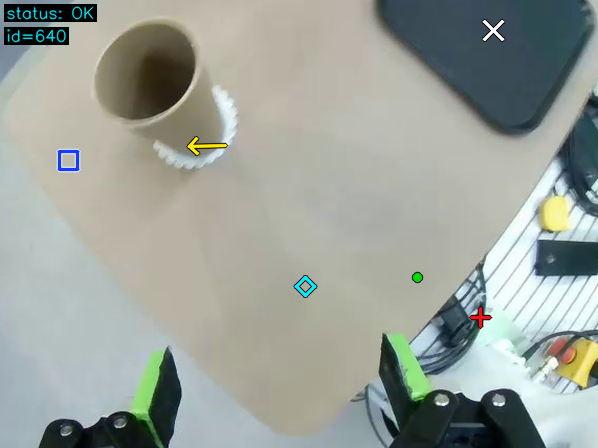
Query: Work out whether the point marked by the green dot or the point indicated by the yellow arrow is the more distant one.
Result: point marked by the green dot
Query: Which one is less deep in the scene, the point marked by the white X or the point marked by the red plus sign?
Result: point marked by the white X
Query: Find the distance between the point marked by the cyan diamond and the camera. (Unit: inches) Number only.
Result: 15.6
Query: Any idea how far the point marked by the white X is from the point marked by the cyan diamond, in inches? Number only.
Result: 15.9
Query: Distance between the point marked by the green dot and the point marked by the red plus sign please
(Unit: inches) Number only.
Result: 7.6
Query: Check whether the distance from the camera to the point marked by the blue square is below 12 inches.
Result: no
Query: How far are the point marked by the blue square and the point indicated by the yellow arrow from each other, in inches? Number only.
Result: 7.4
